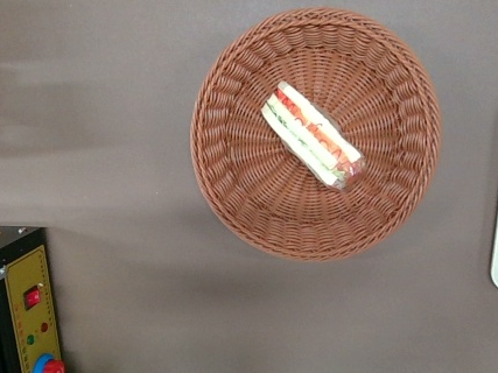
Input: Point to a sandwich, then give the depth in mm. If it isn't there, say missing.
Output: [311, 134], 493 mm
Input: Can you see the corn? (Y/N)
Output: N
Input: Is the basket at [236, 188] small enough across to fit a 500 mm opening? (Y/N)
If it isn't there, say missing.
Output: Y
